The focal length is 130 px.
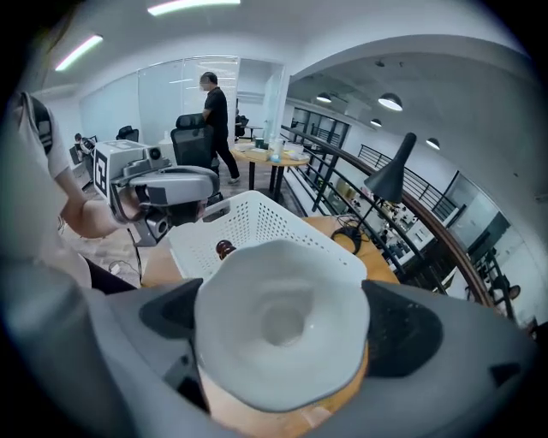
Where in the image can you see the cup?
(280, 317)

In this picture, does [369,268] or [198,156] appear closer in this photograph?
[369,268]

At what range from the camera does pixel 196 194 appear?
11.7 cm

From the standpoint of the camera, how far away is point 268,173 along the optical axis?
9.180ft

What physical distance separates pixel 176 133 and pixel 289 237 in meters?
1.763

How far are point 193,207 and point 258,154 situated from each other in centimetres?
116.7

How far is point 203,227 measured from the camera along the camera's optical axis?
288 mm

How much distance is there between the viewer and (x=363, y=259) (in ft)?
1.663

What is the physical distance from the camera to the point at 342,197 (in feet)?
4.130

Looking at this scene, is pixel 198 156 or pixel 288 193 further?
pixel 288 193

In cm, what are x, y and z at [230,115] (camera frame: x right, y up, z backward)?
(-105.4, 216.7, -219.1)

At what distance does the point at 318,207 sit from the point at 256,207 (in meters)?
1.450

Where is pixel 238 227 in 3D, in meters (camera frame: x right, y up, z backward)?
(-0.132, -0.027, -0.390)

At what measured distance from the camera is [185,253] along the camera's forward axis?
26.8 centimetres

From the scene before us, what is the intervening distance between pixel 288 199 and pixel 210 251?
185.1 cm

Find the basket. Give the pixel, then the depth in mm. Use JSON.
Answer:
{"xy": [257, 218], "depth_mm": 415}

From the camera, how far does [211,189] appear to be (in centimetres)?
12.5

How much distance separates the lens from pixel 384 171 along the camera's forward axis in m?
0.334
